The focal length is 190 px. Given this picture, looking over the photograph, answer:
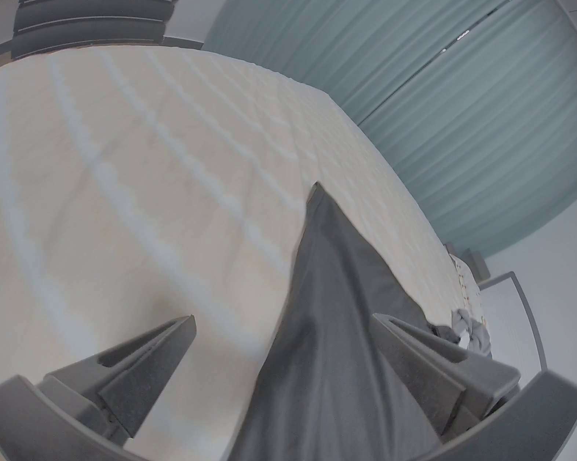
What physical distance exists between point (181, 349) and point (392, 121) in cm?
157.3

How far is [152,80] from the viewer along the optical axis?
18.0cm

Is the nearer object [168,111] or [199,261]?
[199,261]

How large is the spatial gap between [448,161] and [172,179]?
5.501 feet

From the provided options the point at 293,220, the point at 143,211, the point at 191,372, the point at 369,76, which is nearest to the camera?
the point at 191,372

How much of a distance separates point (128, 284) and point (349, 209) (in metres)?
0.322

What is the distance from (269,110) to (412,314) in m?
0.479

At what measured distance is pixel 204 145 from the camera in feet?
0.617

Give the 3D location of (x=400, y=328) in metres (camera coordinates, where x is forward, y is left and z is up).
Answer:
(0.073, -0.051, -0.044)

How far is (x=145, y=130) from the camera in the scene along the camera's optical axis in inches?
5.77

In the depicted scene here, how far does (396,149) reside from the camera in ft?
4.075

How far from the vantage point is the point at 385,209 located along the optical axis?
0.480 m

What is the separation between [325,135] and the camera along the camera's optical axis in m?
0.469

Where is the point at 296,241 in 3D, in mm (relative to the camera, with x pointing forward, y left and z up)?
(207, -9, -12)

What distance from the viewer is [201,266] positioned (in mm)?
131

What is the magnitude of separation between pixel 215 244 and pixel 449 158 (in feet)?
5.437

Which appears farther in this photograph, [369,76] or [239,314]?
[369,76]

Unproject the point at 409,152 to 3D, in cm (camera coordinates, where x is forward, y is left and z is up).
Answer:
(121.0, -90.2, 56.8)

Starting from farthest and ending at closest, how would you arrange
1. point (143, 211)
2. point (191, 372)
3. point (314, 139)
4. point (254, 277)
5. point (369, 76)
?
point (369, 76), point (314, 139), point (254, 277), point (143, 211), point (191, 372)

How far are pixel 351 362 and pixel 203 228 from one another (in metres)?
0.196

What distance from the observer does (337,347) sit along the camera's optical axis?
16.8cm

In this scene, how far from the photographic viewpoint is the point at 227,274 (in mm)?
142

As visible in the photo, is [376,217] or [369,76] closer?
[376,217]
